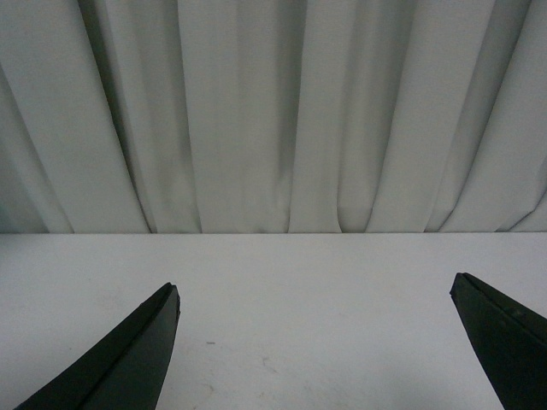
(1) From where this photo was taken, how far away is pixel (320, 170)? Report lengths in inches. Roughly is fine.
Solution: Approx. 19 in
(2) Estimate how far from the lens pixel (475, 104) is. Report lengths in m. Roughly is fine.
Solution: Approx. 0.44 m
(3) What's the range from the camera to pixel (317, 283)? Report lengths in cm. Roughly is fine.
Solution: Approx. 48 cm
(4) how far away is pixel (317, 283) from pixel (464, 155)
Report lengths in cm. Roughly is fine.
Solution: Approx. 28 cm
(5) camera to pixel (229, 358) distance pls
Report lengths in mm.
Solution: Approx. 375 mm
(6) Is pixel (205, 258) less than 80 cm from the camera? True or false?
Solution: True
